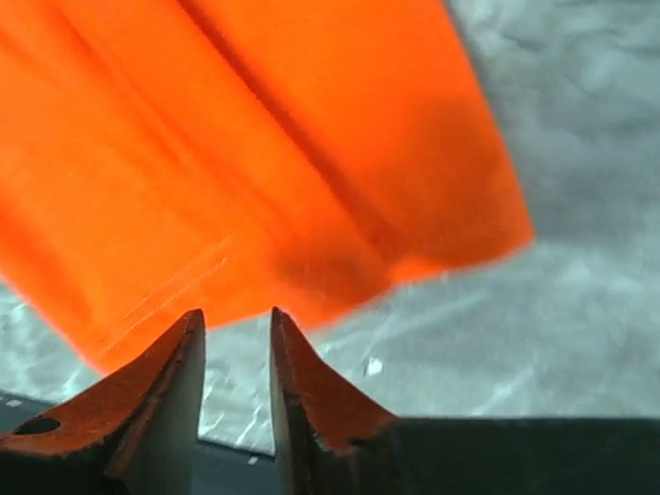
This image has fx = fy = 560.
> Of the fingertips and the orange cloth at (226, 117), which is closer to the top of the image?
The orange cloth at (226, 117).
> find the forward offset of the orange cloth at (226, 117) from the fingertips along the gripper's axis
5.2 cm.
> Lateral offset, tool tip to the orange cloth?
Left 0.4 cm.
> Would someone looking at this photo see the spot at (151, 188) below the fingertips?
No.
